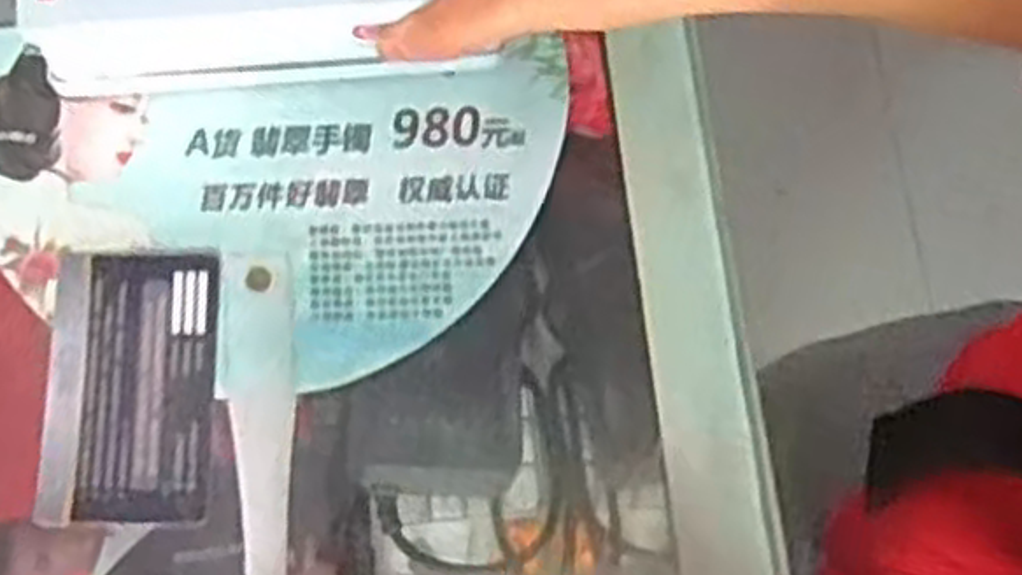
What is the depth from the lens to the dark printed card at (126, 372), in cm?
39.6
